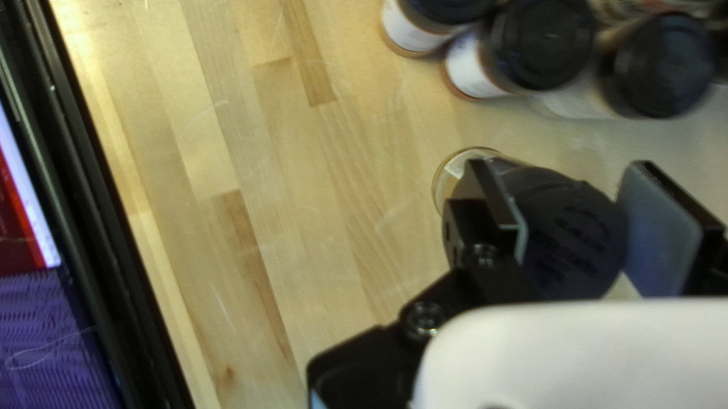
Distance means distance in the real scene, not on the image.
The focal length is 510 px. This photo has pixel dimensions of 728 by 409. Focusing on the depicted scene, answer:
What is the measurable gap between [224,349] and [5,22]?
22.9 cm

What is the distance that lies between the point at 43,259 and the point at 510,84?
28.4 cm

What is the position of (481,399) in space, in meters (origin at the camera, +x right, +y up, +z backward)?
(0.016, -0.026, -0.069)

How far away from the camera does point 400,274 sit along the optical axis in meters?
0.329

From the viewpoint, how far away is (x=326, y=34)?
0.982 ft

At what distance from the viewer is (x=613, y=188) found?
327mm

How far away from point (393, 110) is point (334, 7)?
71mm

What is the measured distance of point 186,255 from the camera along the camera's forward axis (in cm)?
31.9

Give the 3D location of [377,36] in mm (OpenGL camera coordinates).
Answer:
(8, 102, -301)

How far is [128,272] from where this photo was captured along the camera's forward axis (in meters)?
0.317

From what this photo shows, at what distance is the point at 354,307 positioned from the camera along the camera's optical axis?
0.331 m

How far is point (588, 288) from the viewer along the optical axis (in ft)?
0.512

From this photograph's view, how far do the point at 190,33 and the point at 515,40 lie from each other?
0.626 feet

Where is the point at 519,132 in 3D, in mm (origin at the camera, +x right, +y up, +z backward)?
(98, 46, -317)

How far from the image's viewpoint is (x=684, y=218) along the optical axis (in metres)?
0.124

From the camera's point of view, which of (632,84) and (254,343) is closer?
(632,84)

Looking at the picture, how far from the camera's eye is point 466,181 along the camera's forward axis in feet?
0.496

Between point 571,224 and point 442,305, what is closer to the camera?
point 442,305

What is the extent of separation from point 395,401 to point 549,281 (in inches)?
3.24

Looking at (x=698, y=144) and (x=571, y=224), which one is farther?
(x=698, y=144)

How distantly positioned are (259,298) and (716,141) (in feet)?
1.024

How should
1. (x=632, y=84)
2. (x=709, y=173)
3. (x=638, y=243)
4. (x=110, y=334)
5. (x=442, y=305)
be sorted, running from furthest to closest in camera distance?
(x=709, y=173)
(x=110, y=334)
(x=632, y=84)
(x=638, y=243)
(x=442, y=305)

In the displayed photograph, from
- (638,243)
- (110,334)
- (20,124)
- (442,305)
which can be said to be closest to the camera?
(442,305)
